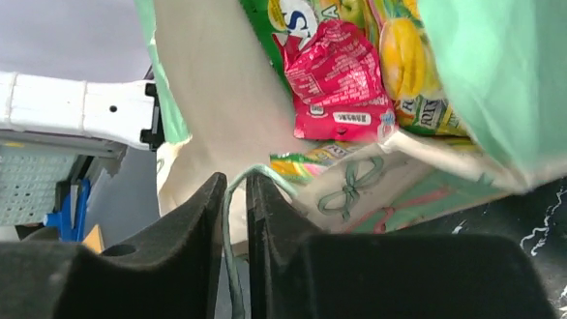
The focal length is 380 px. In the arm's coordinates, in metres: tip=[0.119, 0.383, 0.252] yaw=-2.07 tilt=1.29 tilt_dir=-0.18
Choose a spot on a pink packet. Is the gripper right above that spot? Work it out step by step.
Pink packet: at (340, 80)
Spot straight below the gripper: (452, 210)
Error right in the image ≈ -0.016 m
Error up in the image ≈ 0.079 m
Image right, in the arm's axes = (cos(yaw), sin(yaw)) = (cos(-2.07), sin(-2.07)) = (-0.479, -0.878)
Image up, in the arm's axes = (-sin(yaw), cos(yaw)) = (0.878, -0.479)
Move = error right · image right + error up · image up = -0.016 · (-0.479, -0.878) + 0.079 · (0.878, -0.479) = (0.077, -0.024) m
Goal = tip + move = (0.119, 0.383) + (0.077, -0.024) = (0.196, 0.359) m
Distance to move = √(0.077² + (-0.024)²) = 0.081 m
Lined up (within 0.02 m)? 0.081 ≥ 0.02, so no
